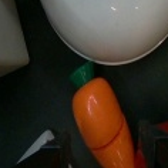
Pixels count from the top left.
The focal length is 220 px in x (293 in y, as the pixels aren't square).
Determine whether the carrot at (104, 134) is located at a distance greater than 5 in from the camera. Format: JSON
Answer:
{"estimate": true}
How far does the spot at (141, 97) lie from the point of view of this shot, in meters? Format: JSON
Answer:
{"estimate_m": 0.191}
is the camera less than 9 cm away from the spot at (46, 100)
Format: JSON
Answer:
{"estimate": false}
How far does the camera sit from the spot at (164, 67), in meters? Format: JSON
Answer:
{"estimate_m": 0.186}
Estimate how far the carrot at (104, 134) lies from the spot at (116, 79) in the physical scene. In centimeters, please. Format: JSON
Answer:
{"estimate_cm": 4.2}
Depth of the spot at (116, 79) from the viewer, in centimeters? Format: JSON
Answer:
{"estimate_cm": 19.4}
